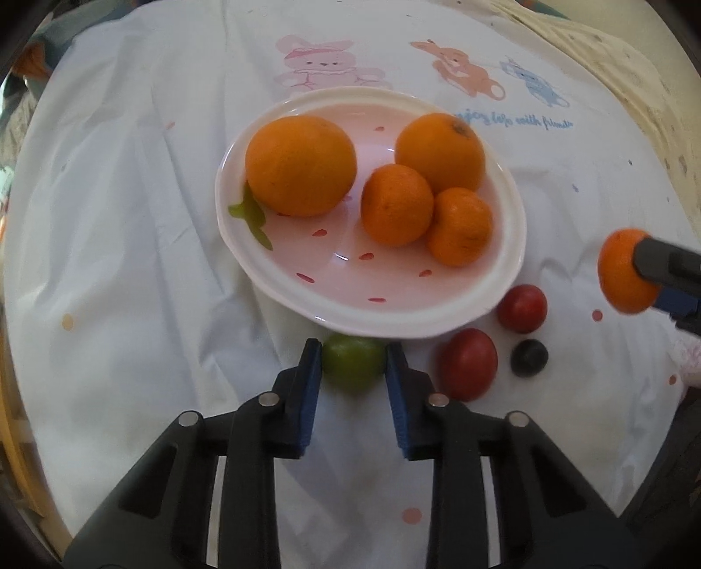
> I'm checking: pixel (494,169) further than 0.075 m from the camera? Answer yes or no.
Yes.
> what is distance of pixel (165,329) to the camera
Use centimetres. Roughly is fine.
Roughly 11 cm from the viewpoint.
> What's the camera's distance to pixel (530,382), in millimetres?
135 mm.
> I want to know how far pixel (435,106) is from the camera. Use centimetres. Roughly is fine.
Pixel (435,106) sits about 18 cm away.
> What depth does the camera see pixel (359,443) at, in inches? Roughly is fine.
Depth: 5 in.
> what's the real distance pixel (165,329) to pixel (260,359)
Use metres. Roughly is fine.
That's roughly 0.05 m.
